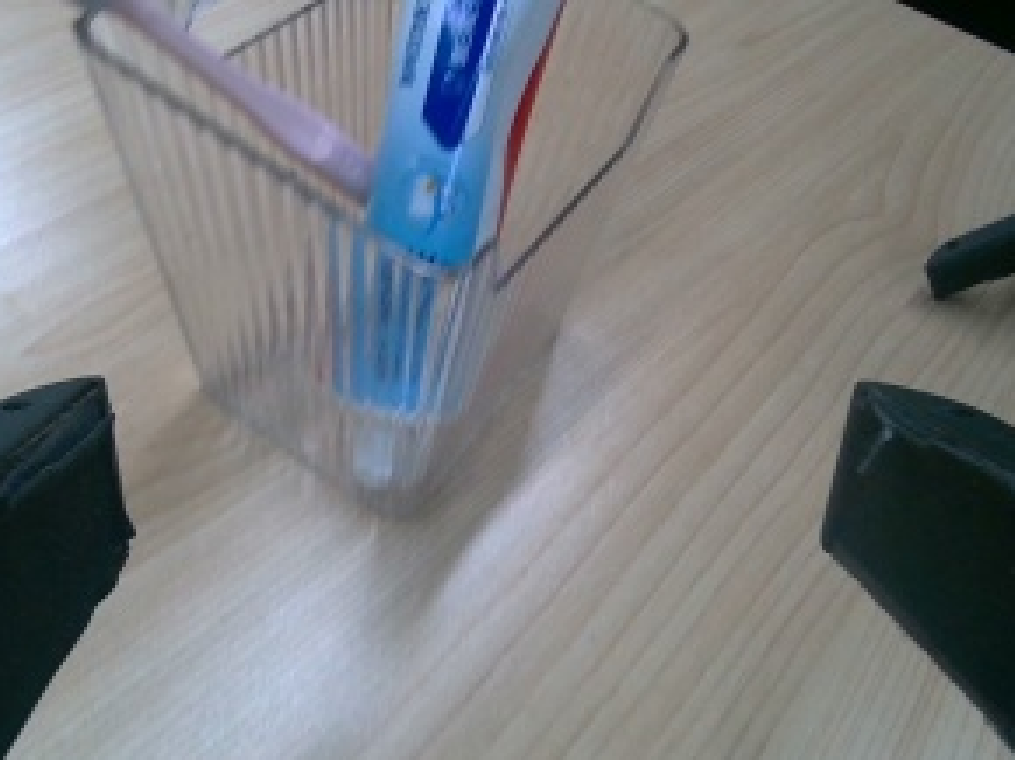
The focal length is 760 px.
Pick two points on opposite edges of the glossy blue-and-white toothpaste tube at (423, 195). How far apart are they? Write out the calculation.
True size ≈ 3.1 cm
Edge pixels: (375, 184), (498, 213)
Size in pixels = √((498 - 375)² + (213 - 184)²) = 126 px
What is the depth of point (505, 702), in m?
0.193
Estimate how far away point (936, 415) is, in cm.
7.8
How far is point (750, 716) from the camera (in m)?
0.197
